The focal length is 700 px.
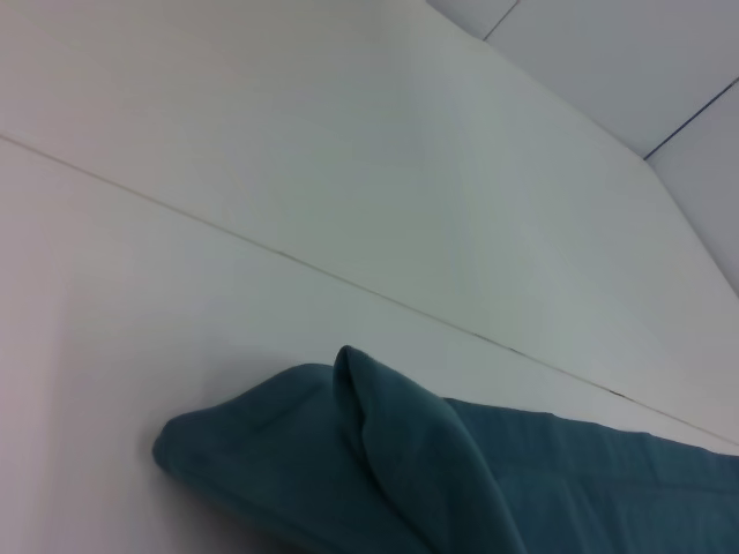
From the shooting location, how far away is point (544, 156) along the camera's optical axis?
2.589ft

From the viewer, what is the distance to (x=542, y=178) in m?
0.730

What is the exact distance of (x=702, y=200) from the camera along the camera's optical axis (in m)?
1.050

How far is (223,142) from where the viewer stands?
39.1cm

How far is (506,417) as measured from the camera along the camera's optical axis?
1.286ft

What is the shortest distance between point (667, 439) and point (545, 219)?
0.748 ft

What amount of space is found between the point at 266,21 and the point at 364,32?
15.2 centimetres

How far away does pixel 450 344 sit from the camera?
409mm

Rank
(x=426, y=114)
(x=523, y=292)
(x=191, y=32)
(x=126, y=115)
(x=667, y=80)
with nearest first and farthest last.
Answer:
(x=126, y=115) → (x=191, y=32) → (x=523, y=292) → (x=426, y=114) → (x=667, y=80)

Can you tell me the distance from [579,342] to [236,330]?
1.026 ft

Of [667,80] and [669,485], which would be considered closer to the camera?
[669,485]

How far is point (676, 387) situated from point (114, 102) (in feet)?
1.609

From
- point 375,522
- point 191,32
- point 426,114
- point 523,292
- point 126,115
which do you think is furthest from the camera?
point 426,114

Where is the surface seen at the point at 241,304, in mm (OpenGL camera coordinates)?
(-54, -10, -316)

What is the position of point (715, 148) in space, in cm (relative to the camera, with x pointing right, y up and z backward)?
(52.4, 19.9, -105.3)

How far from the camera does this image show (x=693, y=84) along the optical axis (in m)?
1.043

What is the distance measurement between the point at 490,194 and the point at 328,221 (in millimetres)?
239

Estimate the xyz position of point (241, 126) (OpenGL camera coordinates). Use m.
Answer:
(-0.070, 0.092, -0.415)

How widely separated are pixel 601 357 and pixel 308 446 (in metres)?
0.328

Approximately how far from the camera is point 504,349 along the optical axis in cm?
44.7

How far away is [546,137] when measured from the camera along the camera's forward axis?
0.843 meters

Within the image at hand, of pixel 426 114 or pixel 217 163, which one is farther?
pixel 426 114
